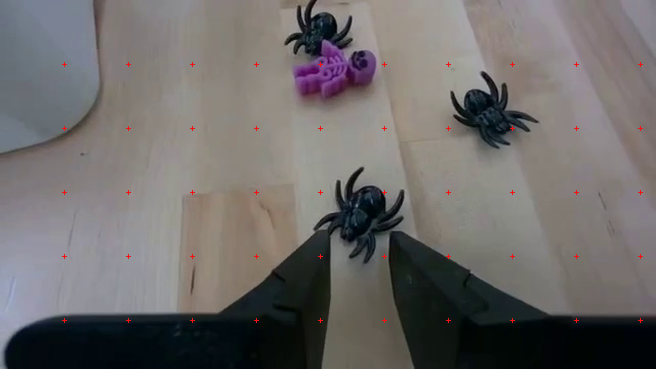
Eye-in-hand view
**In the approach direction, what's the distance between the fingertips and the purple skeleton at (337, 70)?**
about 1.9 in

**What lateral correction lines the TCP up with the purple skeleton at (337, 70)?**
left 0.3 in

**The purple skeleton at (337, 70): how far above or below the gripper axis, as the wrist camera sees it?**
up 2.1 in

